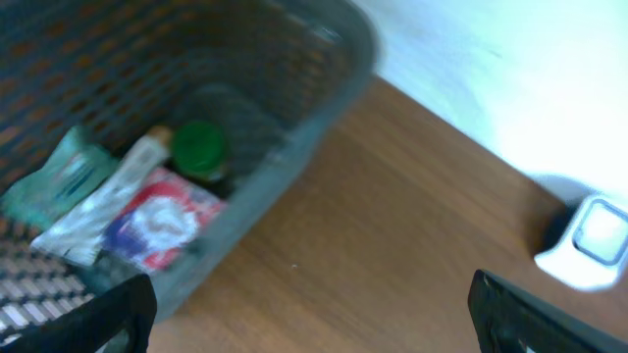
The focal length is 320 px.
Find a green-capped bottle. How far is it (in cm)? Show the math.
Pixel: (198, 147)
Endpoints: (189, 175), (207, 122)
Span in the image = sqrt((207 - 189)^2 + (175 - 122)^2) = 56 px
Physical span: about 7.6 cm
Distance from the camera = focal length * physical span / span in the image = 320 * 7.6 / 56 = 43.4 cm
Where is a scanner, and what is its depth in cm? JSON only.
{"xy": [594, 240], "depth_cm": 48.0}
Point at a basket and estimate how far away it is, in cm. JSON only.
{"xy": [295, 147], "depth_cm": 24.9}
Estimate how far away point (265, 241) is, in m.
0.498
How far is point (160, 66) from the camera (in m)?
0.448
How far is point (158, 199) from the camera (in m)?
0.410
